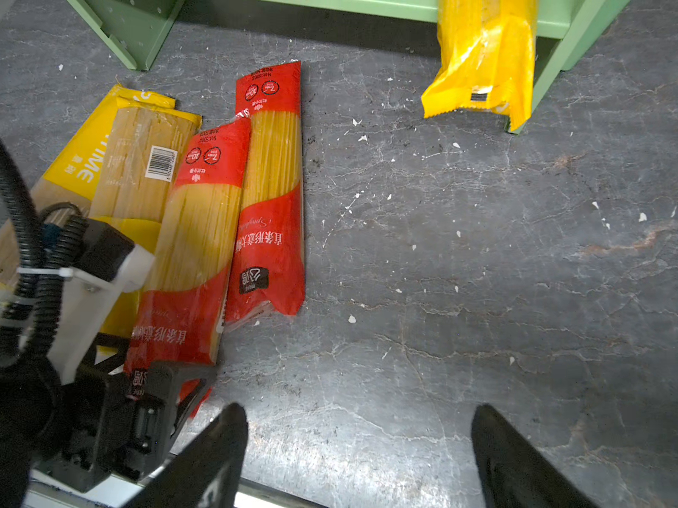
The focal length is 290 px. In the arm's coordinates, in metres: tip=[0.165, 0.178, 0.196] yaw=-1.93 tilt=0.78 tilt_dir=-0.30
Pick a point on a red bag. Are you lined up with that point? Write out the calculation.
Red bag: at (201, 229)
Where the gripper would land, going straight down: (375, 376)
Offset right in the picture ≈ -0.173 m
Offset up in the picture ≈ 0.128 m
Picture right, in the arm's axes = (cos(yaw), sin(yaw)) = (cos(-1.93), sin(-1.93)) = (-0.352, -0.936)
Picture up, in the arm's axes = (-sin(yaw), cos(yaw)) = (0.936, -0.352)
Move = offset right × picture right + offset up × picture up = -0.173 × (-0.352, -0.936) + 0.128 × (0.936, -0.352) = (0.181, 0.117) m
Goal = tip + move = (0.165, 0.178) + (0.181, 0.117) = (0.346, 0.295) m
Distance to move = √(0.181² + 0.117²) = 0.216 m
Lined up (within 0.02 m)? 0.216 ≥ 0.02, so no
